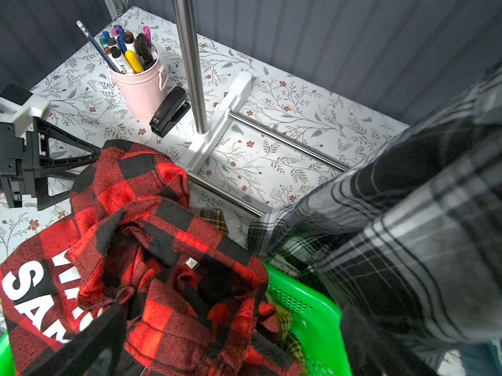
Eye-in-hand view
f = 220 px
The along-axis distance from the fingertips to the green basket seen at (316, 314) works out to 12.8 centimetres.
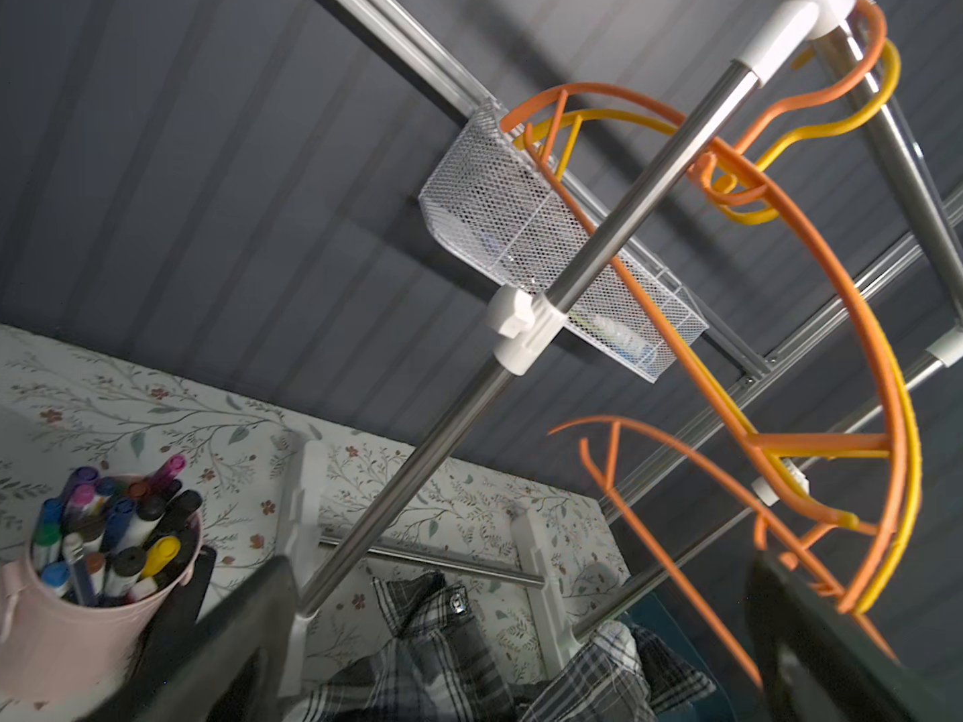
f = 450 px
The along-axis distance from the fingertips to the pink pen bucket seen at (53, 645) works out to 10.4 centimetres.
